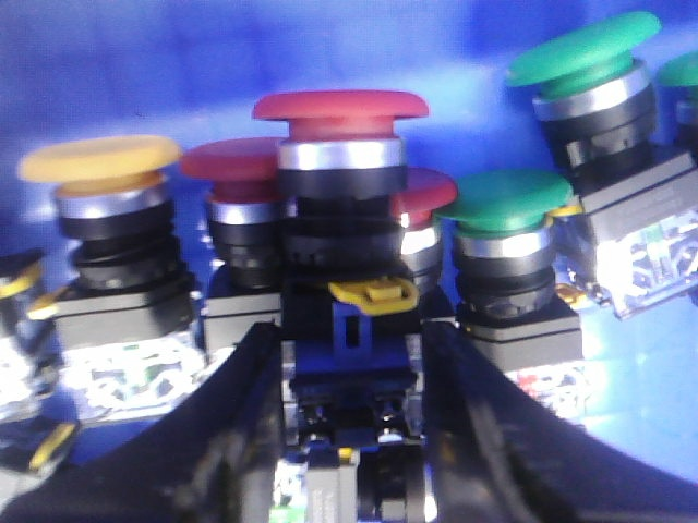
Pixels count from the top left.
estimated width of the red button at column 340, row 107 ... 1 centimeter
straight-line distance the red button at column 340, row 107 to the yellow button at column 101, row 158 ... 6 centimeters
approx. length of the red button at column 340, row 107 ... 4 centimeters
